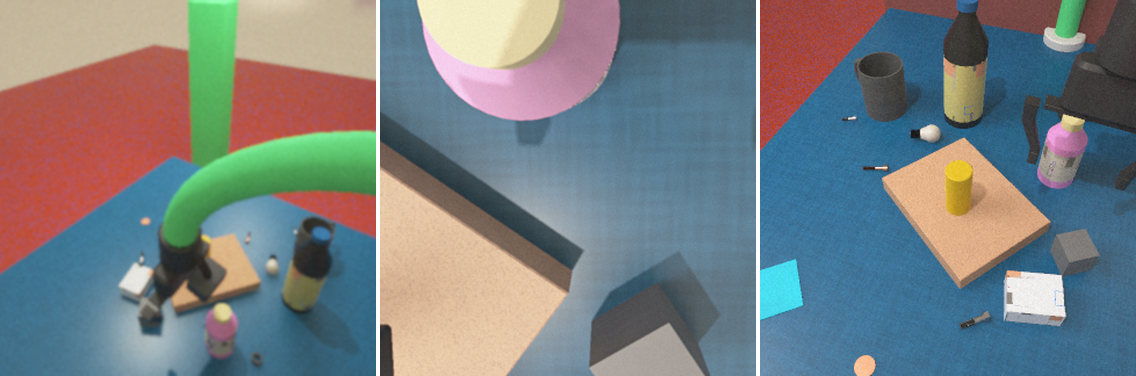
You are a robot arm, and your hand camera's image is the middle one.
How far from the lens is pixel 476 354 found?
0.707 feet

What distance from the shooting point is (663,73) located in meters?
0.207

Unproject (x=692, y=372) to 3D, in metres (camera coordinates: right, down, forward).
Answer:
(0.054, 0.080, 0.194)

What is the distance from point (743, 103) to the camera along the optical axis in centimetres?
20.7

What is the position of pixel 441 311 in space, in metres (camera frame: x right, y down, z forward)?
(-0.059, 0.058, 0.212)

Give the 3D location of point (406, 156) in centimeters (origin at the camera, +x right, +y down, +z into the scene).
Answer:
(-8.1, -1.6, 22.5)

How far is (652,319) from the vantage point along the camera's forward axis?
0.657ft

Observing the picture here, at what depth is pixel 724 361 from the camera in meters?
0.236

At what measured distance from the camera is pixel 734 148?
0.694 feet

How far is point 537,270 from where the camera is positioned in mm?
206

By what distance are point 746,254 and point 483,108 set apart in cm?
15.7

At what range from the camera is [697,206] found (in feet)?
0.719

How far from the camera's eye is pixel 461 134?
221 mm
